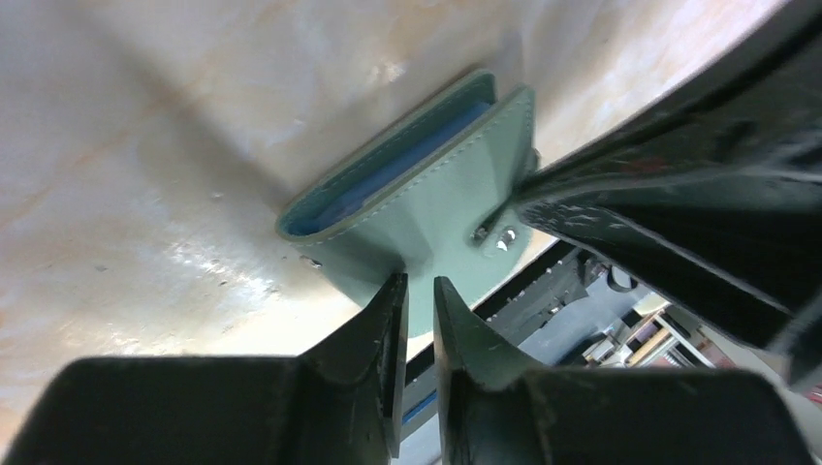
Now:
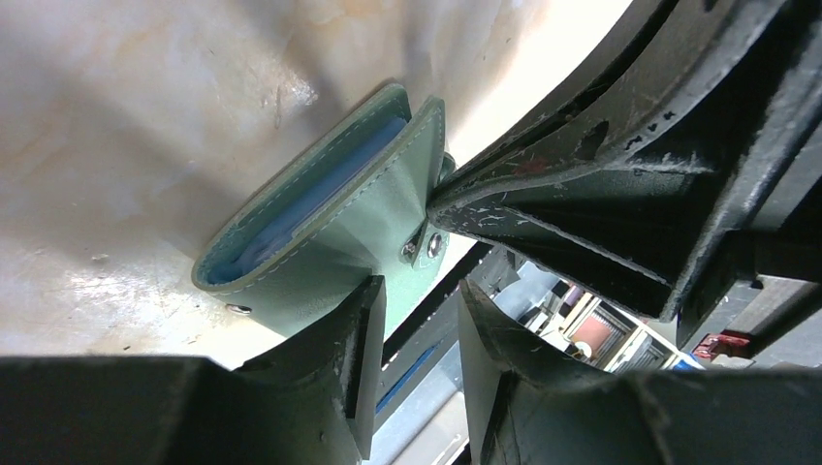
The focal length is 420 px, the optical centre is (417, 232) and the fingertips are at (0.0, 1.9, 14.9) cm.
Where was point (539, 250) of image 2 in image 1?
[629, 258]
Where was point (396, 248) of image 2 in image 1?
[462, 231]
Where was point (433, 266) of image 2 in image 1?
[504, 258]
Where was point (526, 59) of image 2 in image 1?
[623, 63]
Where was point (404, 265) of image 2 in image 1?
[471, 251]
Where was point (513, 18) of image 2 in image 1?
[613, 19]
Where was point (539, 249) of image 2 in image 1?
[630, 257]
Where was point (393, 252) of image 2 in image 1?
[458, 234]
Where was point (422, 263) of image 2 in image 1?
[487, 252]
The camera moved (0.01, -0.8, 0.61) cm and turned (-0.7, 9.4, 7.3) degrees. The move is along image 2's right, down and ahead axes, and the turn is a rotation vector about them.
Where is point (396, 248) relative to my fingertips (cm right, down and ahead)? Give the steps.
Match in image 1: (462, 231)
Lens distortion: small
Corrected for the turn = (462, 231) rotated by (0.7, -9.4, -7.3) degrees = (392, 225)
Parallax in y = 225 − 248 = -23 px
Pixels from centre = 225 − 232 = -7 px
Depth = (focal length × move down − pixels from centre × move ahead) / parallax = (420 × (-0.8) − (-7) × 0.61) / (-23) = (-336 − (-4.27)) / (-23) = -331.73 / (-23) = 14.4 cm
Right of the camera = (x − centre x) × depth / focal length = (396 − 417) × 14.4 / 420 = -0.7 cm
Down from the camera = (y − centre y) × depth / focal length = (248 − 232) × 14.4 / 420 = 0.5 cm
From the fingertips = (right, down, depth) − fingertips = (-0.7, 0.5, 14.4) − (0.0, 1.9, 14.9) = (-0.7, -1.4, -0.5) cm
If I closed now, would that point be between the fingertips? maybe
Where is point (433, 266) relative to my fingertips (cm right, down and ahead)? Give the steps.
Match in image 1: (504, 258)
Lens distortion: small
Corrected for the turn = (504, 258) rotated by (0.7, -9.4, -7.3) degrees = (436, 246)
Parallax in y = 246 − 266 = -20 px
Pixels from centre = 246 − 232 = 14 px
Depth = (focal length × move down − pixels from centre × move ahead) / parallax = (420 × (-0.8) − 14 × 0.61) / (-20) = (-336 − 8.54) / (-20) = -344.54 / (-20) = 17.2 cm
Right of the camera = (x − centre x) × depth / focal length = (433 − 417) × 17.2 / 420 = 0.7 cm
Down from the camera = (y − centre y) × depth / focal length = (266 − 232) × 17.2 / 420 = 1.4 cm
From the fingertips = (right, down, depth) − fingertips = (0.7, 1.4, 17.2) − (0.0, 1.9, 14.9) = (0.7, -0.5, 2.3) cm
If I closed now, would that point be between the fingertips? no
